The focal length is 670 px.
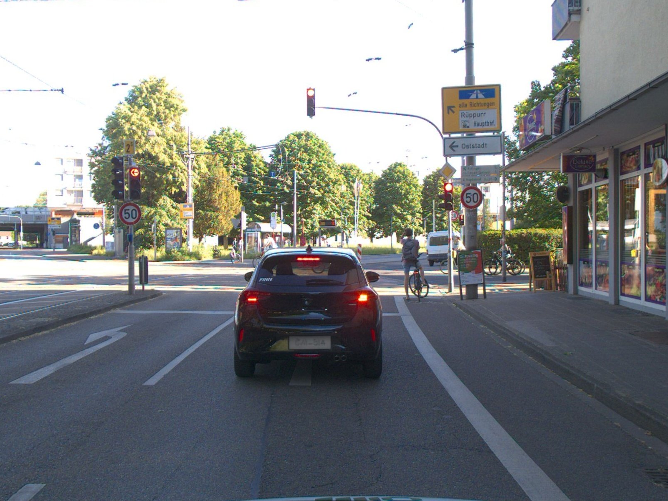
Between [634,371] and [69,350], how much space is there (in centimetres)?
734

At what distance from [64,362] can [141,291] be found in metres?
10.7

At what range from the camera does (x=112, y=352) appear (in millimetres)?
9190

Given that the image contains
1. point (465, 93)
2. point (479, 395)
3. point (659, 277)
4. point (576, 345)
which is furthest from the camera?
point (465, 93)

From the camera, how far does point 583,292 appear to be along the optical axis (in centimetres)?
1673

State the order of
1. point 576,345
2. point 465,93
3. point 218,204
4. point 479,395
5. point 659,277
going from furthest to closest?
1. point 218,204
2. point 465,93
3. point 659,277
4. point 576,345
5. point 479,395

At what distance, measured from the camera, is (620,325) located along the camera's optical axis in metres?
10.7

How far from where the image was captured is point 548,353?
344 inches

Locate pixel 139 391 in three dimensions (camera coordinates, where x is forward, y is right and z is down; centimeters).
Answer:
(690, -199, 137)

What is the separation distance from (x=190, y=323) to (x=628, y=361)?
774 centimetres

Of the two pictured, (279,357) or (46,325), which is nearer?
(279,357)

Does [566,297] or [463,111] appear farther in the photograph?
[463,111]

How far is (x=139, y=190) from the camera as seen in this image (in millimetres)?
60819

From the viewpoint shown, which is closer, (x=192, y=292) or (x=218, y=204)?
(x=192, y=292)

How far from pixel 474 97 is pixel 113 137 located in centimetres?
4816

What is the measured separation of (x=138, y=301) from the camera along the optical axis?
16663mm

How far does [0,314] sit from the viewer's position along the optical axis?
14.2 metres

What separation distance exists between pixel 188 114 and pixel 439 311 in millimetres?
51277

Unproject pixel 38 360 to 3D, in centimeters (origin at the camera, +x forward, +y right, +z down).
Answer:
(859, -376, 134)

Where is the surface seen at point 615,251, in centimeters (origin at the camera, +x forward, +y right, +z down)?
(1409, 589, 3)

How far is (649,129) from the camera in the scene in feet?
39.3

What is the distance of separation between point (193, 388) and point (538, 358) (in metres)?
4.62

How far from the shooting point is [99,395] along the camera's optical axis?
6.68 metres
